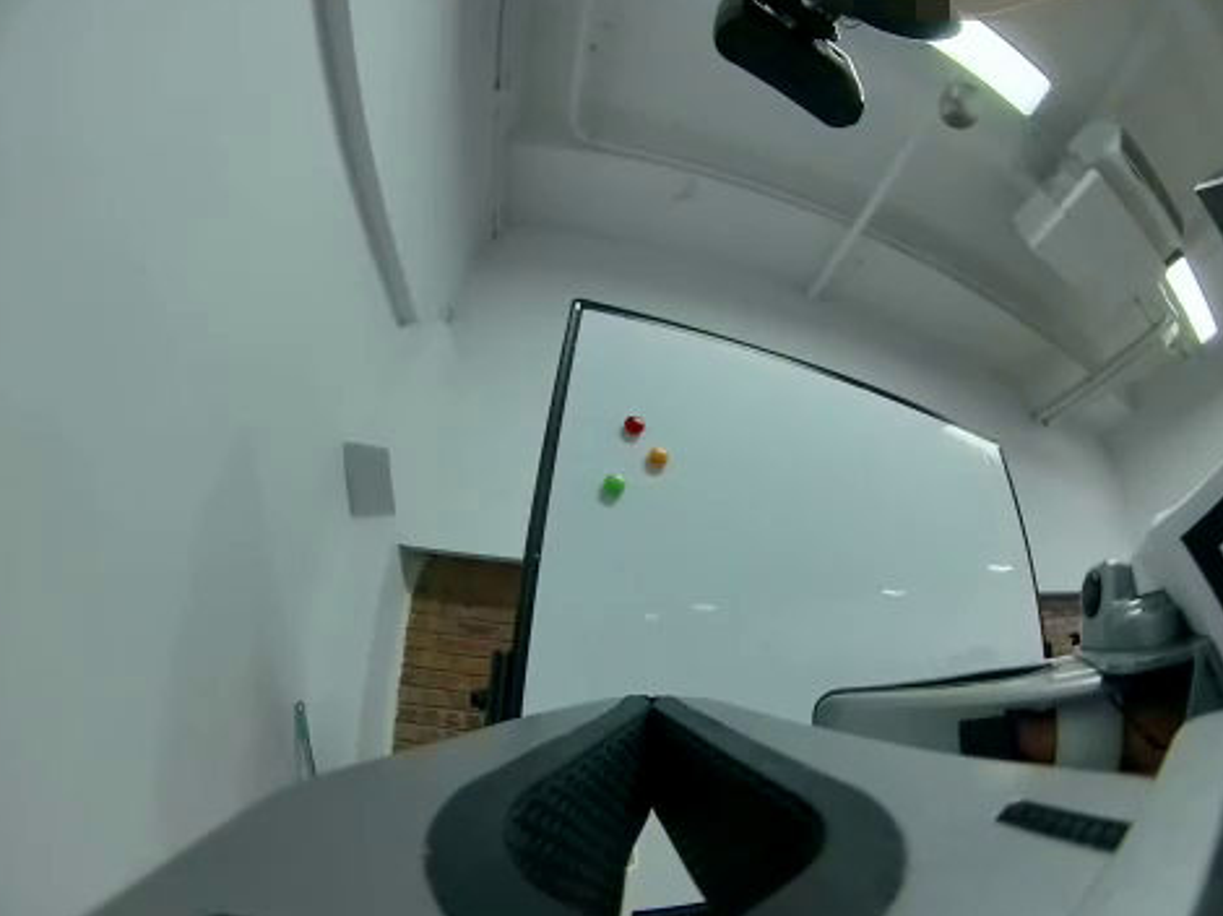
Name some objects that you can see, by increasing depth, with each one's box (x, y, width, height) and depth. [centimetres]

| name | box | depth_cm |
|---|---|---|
| whiteboard | [518, 302, 525, 421] | 54.3 |
| grey wall plate | [343, 442, 53, 76] | 99.0 |

